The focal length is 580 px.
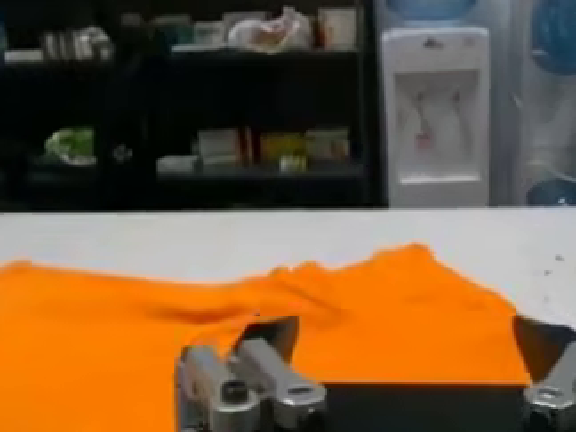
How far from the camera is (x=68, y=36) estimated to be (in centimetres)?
191.1

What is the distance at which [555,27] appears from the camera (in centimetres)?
141.7

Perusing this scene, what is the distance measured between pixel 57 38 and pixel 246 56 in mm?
629

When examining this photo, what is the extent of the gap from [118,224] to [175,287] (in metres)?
0.20

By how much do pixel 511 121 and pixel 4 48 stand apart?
5.503 ft

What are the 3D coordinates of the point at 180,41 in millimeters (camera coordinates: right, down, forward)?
(-336, -561, 1919)

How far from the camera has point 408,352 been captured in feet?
1.32

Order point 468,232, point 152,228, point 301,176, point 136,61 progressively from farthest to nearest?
point 301,176
point 136,61
point 152,228
point 468,232

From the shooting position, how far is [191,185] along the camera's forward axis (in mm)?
1964

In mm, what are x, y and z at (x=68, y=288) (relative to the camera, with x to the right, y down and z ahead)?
(-191, 64, 556)

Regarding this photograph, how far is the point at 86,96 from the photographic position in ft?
7.00

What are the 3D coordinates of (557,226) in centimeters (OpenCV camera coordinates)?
(27.2, 1.1, 55.6)

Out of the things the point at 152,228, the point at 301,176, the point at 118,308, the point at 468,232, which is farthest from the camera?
the point at 301,176

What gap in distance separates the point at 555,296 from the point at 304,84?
1611 mm

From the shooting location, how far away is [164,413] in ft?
1.26

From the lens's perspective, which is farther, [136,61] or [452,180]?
[452,180]

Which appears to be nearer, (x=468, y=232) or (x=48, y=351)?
(x=48, y=351)

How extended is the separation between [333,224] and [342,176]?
1.19 m

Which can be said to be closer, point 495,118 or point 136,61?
point 136,61

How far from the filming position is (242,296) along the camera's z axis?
1.606ft

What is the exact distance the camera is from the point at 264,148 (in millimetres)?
2038

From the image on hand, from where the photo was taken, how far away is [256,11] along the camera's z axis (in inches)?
76.28

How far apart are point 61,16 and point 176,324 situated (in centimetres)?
194.2
